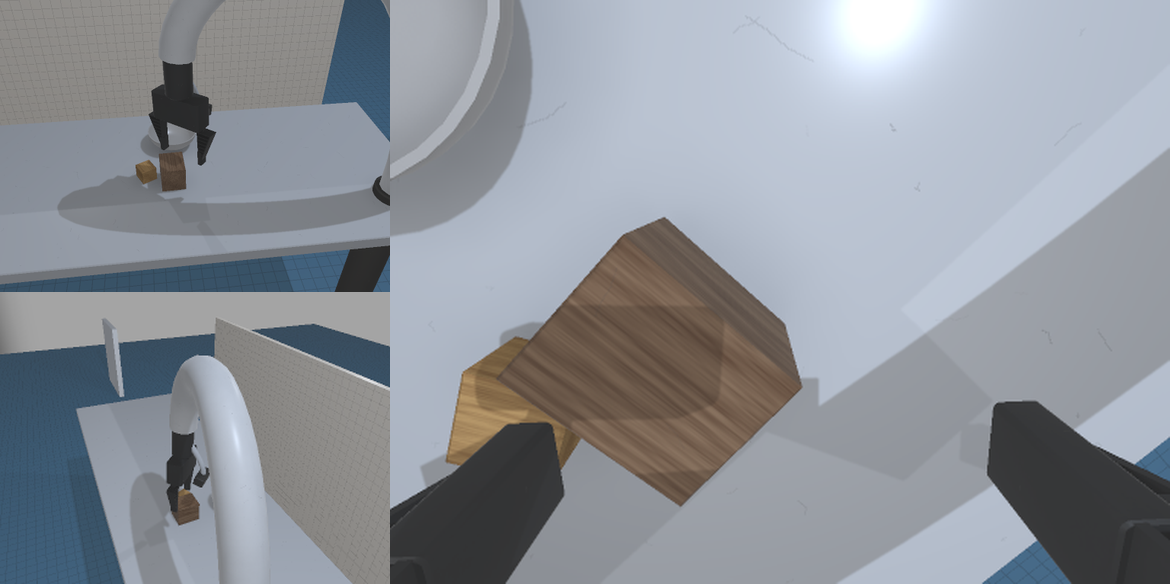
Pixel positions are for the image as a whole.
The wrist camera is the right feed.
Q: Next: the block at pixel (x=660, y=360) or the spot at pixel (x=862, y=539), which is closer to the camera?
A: I'd say the block at pixel (x=660, y=360).
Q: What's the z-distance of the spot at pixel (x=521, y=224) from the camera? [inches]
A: 6.3 inches or so.
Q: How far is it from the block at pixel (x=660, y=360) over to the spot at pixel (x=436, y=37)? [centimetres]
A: Straight line: 13.5 centimetres.
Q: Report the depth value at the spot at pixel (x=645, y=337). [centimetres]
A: About 11.4 centimetres from the camera.
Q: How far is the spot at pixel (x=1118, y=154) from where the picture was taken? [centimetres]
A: Estimated at 17.2 centimetres.
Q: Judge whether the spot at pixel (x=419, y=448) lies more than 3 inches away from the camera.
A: Yes
